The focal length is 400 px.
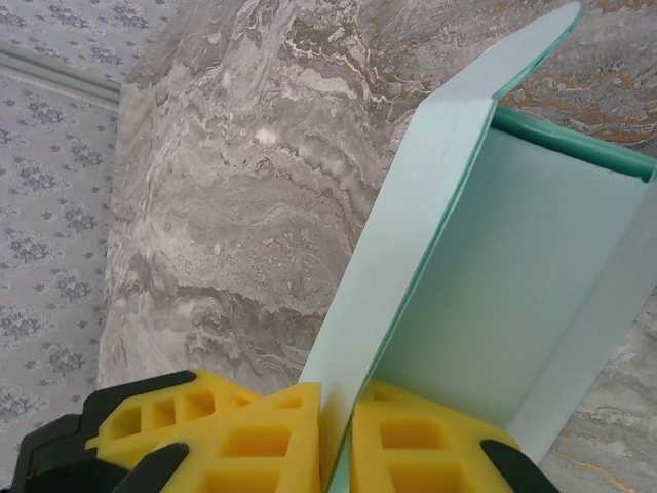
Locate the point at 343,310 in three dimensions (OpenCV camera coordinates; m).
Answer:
(0.003, 0.015, 0.094)

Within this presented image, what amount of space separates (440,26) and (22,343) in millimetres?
699

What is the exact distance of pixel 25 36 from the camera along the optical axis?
0.602 metres

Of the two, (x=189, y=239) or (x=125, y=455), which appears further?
(x=189, y=239)

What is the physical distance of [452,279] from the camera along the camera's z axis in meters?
0.077

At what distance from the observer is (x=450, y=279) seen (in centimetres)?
7.7

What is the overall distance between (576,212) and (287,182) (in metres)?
0.252

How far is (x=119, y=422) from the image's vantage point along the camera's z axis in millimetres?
140

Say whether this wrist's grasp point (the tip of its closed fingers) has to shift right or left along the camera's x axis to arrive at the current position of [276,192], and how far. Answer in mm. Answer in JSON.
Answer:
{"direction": "left", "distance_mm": 43}

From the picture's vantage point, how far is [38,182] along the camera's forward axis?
64.3 centimetres

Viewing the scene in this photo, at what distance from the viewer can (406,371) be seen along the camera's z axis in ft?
0.270

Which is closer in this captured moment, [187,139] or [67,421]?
[67,421]

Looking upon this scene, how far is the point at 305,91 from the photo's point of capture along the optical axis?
303mm

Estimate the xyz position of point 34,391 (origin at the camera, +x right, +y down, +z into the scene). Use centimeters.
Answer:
(-44.6, 21.8, 59.8)

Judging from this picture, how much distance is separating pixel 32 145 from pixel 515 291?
0.790 metres

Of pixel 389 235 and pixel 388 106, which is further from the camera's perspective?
pixel 388 106

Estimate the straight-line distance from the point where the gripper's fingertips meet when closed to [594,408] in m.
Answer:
0.117

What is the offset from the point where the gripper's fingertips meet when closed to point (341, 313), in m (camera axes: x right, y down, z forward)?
(0.002, -0.020, 0.001)

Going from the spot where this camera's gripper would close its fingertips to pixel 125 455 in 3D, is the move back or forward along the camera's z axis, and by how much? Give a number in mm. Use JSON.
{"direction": "forward", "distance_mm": 39}

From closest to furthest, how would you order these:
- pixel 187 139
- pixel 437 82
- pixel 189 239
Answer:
1. pixel 437 82
2. pixel 189 239
3. pixel 187 139

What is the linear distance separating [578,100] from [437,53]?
0.272ft

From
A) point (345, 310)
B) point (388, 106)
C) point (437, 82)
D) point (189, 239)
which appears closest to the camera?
point (345, 310)

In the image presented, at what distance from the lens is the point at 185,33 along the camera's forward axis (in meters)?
0.497

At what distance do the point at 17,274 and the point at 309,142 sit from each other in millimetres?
570

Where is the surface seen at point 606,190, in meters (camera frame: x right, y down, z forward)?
(0.049, -0.010, 0.070)

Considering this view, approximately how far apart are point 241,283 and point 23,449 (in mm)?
209

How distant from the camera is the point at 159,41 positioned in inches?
22.30
